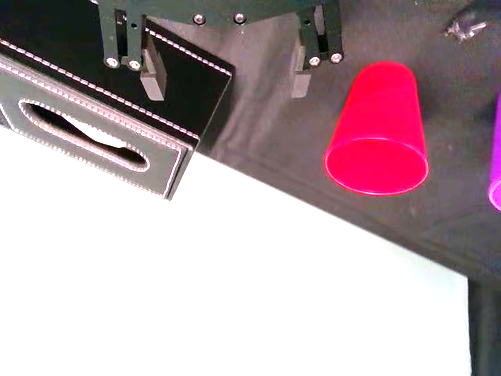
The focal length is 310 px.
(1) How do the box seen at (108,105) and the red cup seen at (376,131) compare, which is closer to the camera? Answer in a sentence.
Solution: Comparing the box seen at (108,105) and the red cup seen at (376,131), the smaller distance from the camera belongs to the red cup.
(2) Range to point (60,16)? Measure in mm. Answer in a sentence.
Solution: The estimated depth of point (60,16) from the camera is 231 millimetres.
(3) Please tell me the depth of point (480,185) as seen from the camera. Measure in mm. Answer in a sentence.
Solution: In this image, the depth of point (480,185) is roughly 304 millimetres.
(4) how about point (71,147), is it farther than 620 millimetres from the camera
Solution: no
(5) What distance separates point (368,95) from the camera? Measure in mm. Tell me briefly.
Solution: Point (368,95) is at a depth of 206 millimetres.
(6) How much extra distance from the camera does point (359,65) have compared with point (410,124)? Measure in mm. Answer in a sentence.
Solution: Point (359,65) sits deeper in the scene than point (410,124), by 47 millimetres.
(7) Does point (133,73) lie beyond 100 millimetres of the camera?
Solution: yes
